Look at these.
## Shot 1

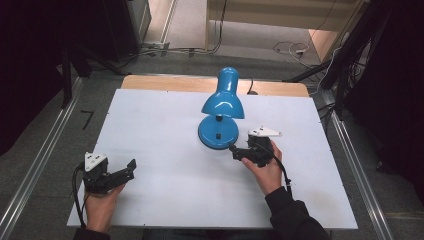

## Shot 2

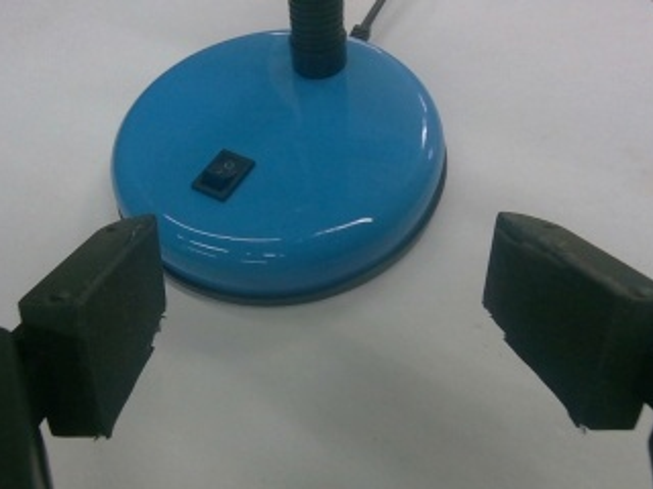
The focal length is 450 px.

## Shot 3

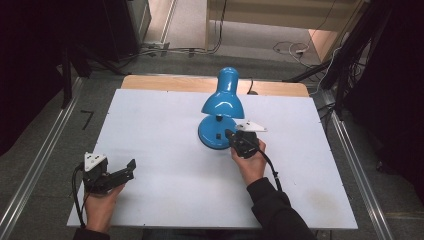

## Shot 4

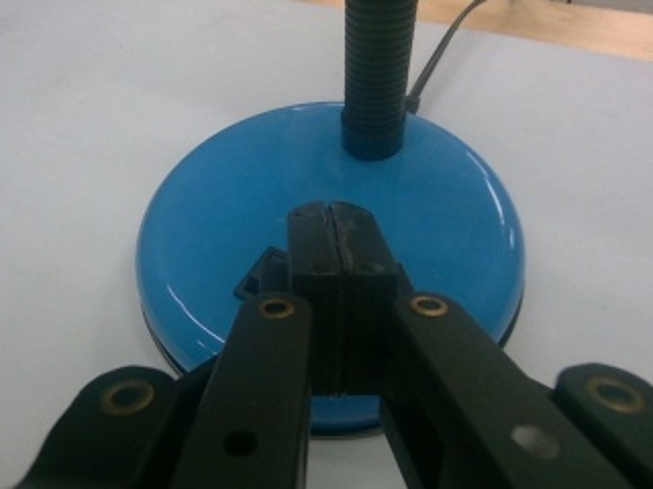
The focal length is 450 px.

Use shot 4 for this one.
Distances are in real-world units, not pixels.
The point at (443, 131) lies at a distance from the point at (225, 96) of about 122mm.
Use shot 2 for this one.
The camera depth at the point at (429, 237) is 178mm.
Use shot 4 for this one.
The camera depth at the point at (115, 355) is 151mm.
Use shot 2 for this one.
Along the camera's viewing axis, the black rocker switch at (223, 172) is 164mm out.
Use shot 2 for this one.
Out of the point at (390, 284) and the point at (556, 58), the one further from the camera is the point at (556, 58).
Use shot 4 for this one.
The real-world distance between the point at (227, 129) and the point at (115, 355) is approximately 101mm.
